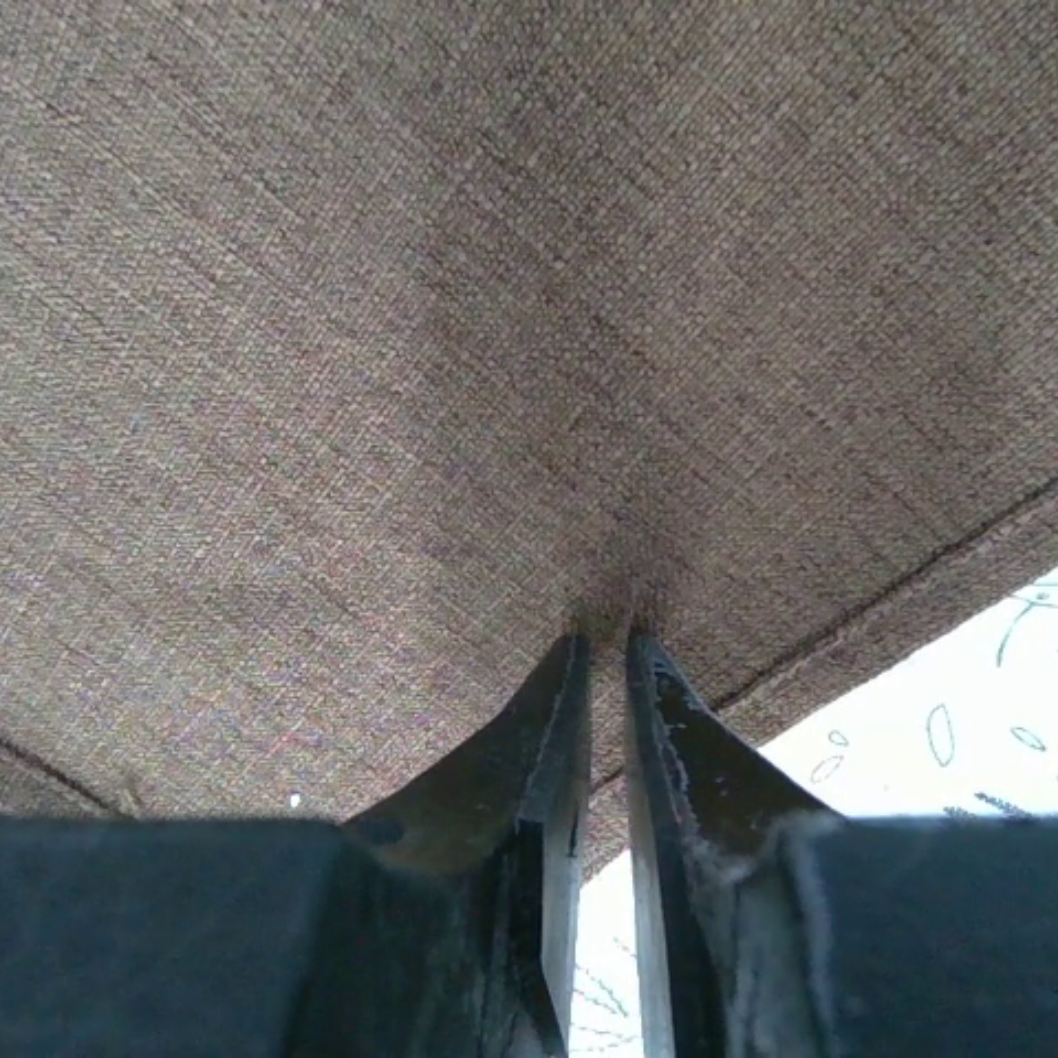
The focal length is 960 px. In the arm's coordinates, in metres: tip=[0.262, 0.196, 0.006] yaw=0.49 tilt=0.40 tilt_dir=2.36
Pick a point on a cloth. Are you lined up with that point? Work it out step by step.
Cloth: at (281, 347)
Where the gripper would land: (606, 655)
Offset right in the image ≈ -0.044 m
Offset up in the image ≈ 0.049 m
Image right, in the arm's axes = (cos(yaw), sin(yaw)) = (cos(0.49), sin(0.49)) = (0.882, 0.471)
Image up, in the arm's axes = (-sin(yaw), cos(yaw)) = (-0.471, 0.882)
Move = offset right × image right + offset up × image up = -0.044 × (0.882, 0.471) + 0.049 × (-0.471, 0.882) = (-0.062, 0.022) m
New position = tip + move = (0.262, 0.196) + (-0.062, 0.022) = (0.200, 0.218) m
Length of the move = √((-0.062)² + 0.022²) = 0.066 m
Lined up (within 0.02 m)? 0.066 ≥ 0.02, so no
